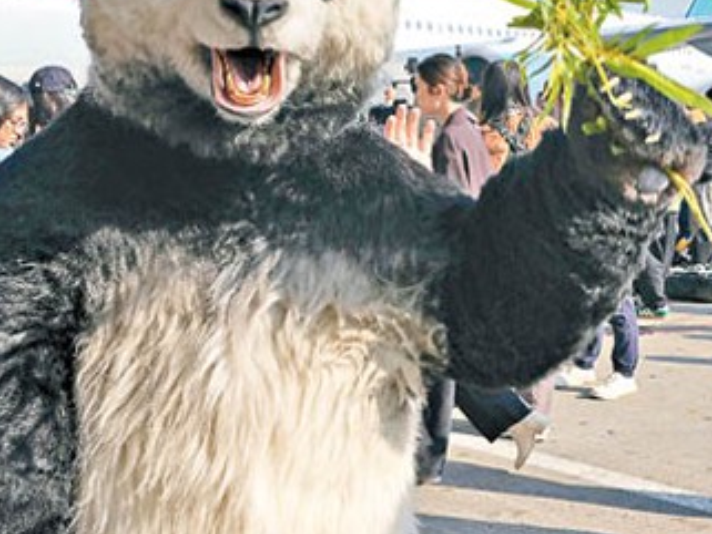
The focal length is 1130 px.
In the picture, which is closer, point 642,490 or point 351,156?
point 351,156

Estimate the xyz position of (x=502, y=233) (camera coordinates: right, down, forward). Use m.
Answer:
(0.19, -0.04, 1.49)

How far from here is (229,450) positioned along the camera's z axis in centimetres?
152

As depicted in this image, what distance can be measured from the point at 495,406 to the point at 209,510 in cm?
175

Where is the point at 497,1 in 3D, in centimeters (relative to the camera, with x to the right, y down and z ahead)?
(15, -28, 118)

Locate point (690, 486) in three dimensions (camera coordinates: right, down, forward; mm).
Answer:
(1361, 891, 4771)

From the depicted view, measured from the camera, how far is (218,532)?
5.02 feet

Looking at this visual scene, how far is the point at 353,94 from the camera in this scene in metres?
1.62

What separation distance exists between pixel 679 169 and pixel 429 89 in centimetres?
352

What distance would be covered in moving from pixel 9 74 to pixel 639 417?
1207 cm

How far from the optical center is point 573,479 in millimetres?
4792

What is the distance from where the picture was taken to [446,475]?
190 inches

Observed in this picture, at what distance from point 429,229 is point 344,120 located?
199 millimetres

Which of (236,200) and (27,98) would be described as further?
(27,98)

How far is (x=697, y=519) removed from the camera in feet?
14.4

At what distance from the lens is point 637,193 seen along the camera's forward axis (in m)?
1.34

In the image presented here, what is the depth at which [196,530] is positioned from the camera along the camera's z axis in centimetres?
153

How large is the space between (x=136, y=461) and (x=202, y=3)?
0.63 meters

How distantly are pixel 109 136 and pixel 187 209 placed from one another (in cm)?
17

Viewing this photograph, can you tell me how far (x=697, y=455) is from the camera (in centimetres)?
522

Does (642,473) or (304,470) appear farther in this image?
(642,473)
